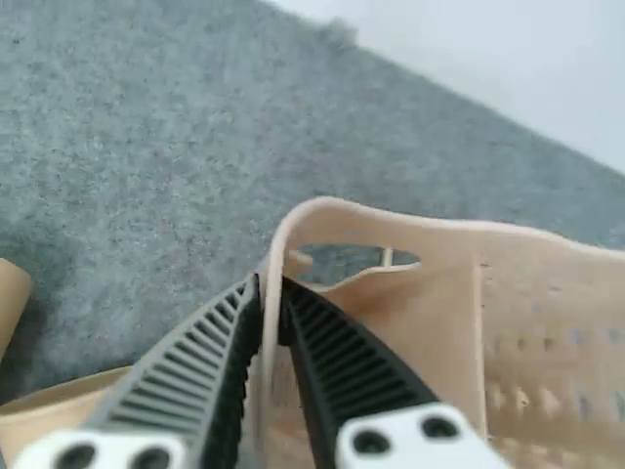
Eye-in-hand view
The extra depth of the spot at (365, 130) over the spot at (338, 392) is 30 cm.
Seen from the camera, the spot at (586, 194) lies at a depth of 46 cm.
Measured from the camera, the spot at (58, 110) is 30 cm away.
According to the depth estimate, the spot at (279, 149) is 35 cm from the camera.
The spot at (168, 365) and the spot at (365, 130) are 33 cm apart.
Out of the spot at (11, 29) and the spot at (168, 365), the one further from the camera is the spot at (11, 29).
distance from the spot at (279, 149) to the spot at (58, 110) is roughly 15 cm
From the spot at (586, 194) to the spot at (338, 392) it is 47 cm.
